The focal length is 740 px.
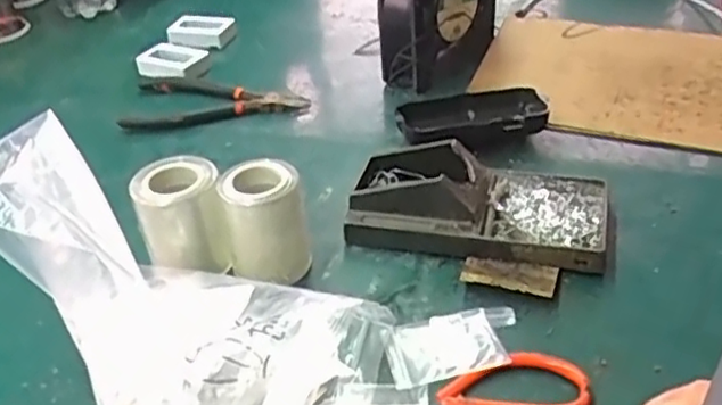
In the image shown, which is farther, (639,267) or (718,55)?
(718,55)

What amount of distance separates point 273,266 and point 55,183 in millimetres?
142

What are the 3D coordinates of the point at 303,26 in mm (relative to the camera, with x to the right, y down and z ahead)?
(-62, -189, 788)

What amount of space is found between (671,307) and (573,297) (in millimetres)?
54

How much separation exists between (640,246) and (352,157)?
218mm

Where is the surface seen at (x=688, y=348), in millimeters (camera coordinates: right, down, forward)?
(174, 78, 391)

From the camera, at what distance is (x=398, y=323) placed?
1.361 feet

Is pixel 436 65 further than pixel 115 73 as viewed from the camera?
No

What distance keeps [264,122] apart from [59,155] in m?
0.259

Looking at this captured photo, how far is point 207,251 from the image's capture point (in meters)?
0.452

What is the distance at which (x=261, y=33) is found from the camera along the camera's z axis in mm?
752

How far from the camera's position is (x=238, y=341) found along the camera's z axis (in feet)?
1.028

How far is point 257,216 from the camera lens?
416 millimetres

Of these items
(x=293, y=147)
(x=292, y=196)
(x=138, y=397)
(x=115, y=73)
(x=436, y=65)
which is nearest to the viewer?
(x=138, y=397)

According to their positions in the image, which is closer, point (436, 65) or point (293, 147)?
point (293, 147)

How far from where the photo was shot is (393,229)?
0.463 metres

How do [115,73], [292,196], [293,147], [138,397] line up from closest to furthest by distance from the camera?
1. [138,397]
2. [292,196]
3. [293,147]
4. [115,73]

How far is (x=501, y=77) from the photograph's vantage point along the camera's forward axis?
0.630 metres

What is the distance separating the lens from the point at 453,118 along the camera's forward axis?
1.853ft

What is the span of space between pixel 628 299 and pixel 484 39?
34.0 centimetres

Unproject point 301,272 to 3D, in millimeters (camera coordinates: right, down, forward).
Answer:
(-37, 43, 454)

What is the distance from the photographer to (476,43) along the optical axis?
681 millimetres

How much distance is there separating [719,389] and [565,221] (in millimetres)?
225
